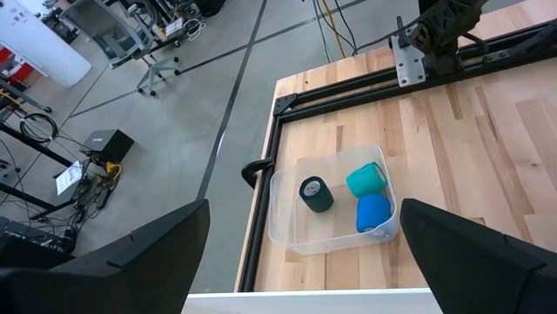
Along the tool axis, the blue roll at (374, 204) sits beyond the tool tip by 0.28 m.
Measured sideways from the fingers, the position of the teal roll at (366, 180) is 0.12 m right.
The distance from the fingertips to the dark green roll at (316, 195) is 0.38 m.
Measured from the camera, the teal roll at (366, 180) is 0.45 m away.
The side offset from the fingertips to the blue roll at (374, 204) works out to 0.13 m right.
